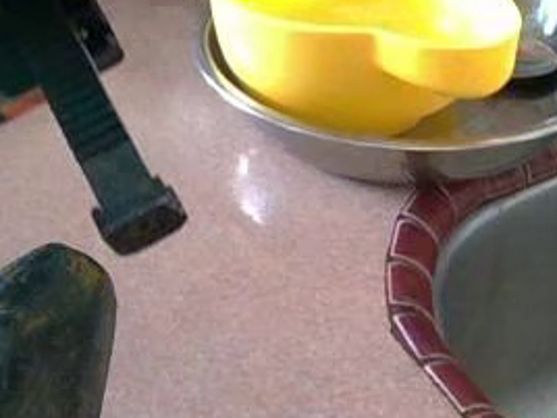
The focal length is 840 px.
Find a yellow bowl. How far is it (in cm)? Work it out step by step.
Location: (373, 57)
Edge pixels: (213, 8), (517, 37)
Span in pixels = √((517 − 213)² + (37 − 8)²) = 305 px
Actual span ≈ 10.4 cm
Depth = focal length × actual span / span in pixels = 840 × 10.4 / 305 = 28.6 cm
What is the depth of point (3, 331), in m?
0.073
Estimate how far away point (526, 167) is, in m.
0.318
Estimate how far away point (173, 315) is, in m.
0.250
